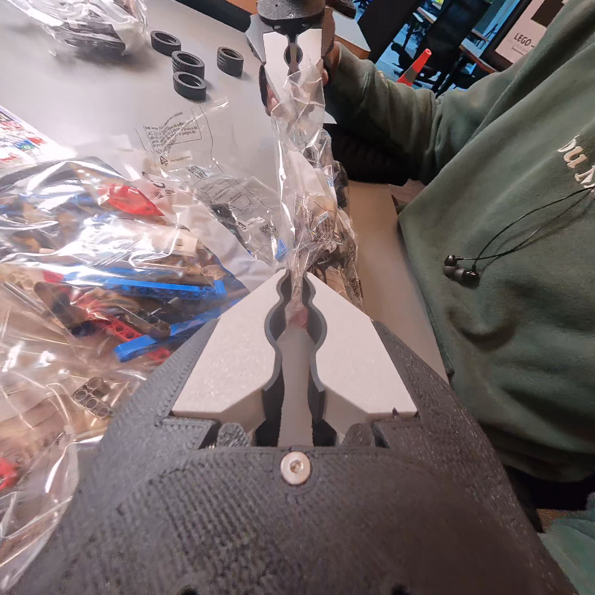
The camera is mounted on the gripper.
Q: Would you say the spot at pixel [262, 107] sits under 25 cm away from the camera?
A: nope
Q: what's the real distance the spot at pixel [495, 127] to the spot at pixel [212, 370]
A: about 38.0 cm
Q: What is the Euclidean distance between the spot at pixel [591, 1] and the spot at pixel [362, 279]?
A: about 32.9 cm
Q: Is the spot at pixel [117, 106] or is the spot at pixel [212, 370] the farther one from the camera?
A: the spot at pixel [117, 106]
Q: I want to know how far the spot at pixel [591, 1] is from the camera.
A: about 23.3 cm
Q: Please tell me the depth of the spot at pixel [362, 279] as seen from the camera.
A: about 28.0 cm
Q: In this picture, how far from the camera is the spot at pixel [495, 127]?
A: about 27.6 cm
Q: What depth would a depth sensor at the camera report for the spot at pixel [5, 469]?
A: about 11.4 cm
